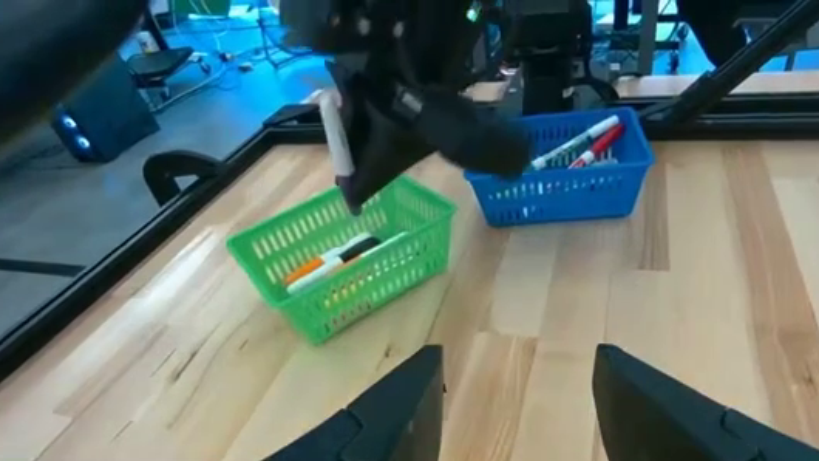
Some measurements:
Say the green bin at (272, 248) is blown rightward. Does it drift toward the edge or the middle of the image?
The middle

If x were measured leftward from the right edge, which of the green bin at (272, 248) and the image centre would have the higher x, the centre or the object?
The object

